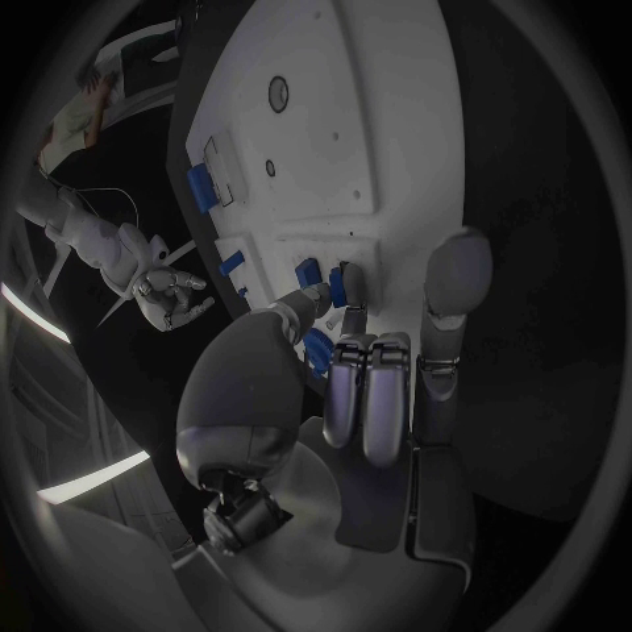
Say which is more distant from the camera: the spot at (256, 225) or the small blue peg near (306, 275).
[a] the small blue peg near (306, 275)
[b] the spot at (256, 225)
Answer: b
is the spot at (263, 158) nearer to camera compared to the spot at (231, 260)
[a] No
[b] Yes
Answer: b
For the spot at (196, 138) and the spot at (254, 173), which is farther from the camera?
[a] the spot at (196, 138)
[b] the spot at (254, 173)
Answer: a
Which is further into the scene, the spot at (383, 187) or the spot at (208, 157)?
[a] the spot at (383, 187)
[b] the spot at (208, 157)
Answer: b
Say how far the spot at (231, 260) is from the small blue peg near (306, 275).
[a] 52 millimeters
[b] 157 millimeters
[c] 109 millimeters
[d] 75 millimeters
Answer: b
